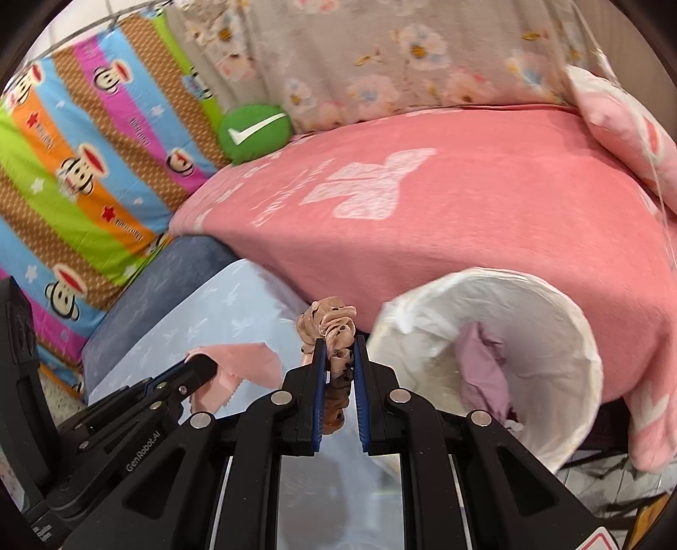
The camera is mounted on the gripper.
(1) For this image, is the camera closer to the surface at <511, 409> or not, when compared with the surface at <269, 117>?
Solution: Yes.
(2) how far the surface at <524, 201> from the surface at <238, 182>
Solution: Around 86.9cm, point to point.
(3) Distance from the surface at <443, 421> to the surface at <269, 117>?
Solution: Around 129.6cm, point to point.
